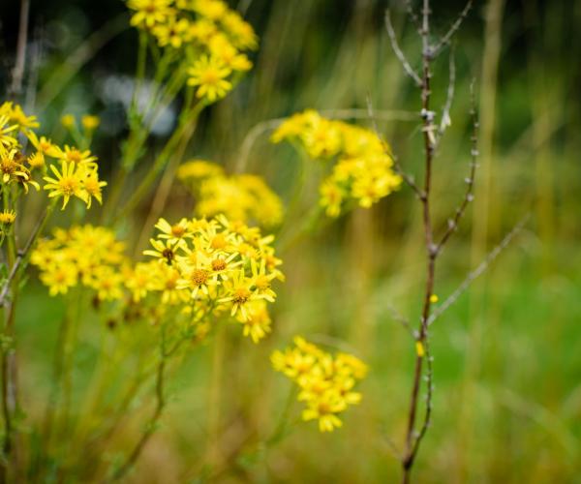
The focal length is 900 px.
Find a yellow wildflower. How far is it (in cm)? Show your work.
Pixel: (209, 77)
Endpoints: (198, 60), (222, 97)
Size in the image = √((222 − 198)² + (97 − 60)²) = 44 px
Physical size ≈ 2.2 cm
Depth = focal length × physical size ÷ size in the image = 900 × 2.2 ÷ 44 = 45.0 cm
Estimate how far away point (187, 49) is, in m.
0.456
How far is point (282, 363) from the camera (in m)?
0.419
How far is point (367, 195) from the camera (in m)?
0.451
